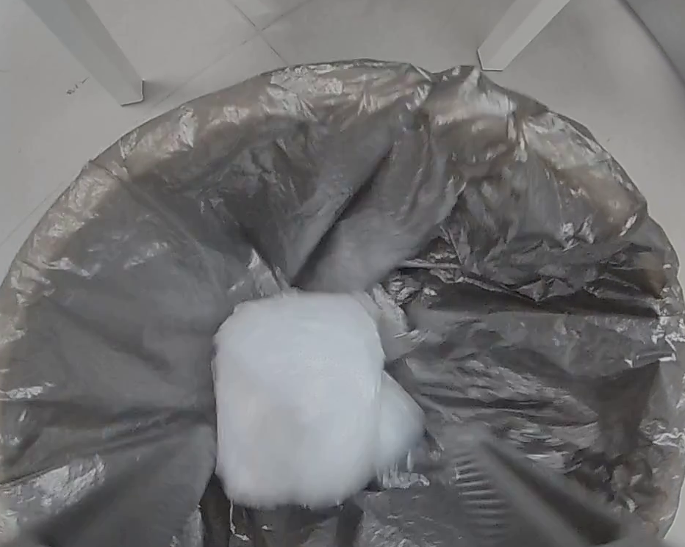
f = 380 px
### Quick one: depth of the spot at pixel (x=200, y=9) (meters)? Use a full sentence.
The spot at pixel (x=200, y=9) lies at roughly 0.318m from the camera.

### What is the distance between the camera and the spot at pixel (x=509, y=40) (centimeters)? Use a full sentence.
The spot at pixel (x=509, y=40) has a depth from the camera of 30.1cm.

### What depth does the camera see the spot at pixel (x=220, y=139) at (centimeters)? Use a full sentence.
From where the picture was taken, the spot at pixel (x=220, y=139) is about 8.7cm away.

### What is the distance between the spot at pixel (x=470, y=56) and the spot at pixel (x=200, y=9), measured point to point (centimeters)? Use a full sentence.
The real-world distance between the spot at pixel (x=470, y=56) and the spot at pixel (x=200, y=9) is approximately 28.9cm.

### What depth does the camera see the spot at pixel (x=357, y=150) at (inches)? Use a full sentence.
Relative to the camera, the spot at pixel (x=357, y=150) sits at a depth of 3.9in.

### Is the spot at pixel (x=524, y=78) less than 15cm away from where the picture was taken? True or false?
False

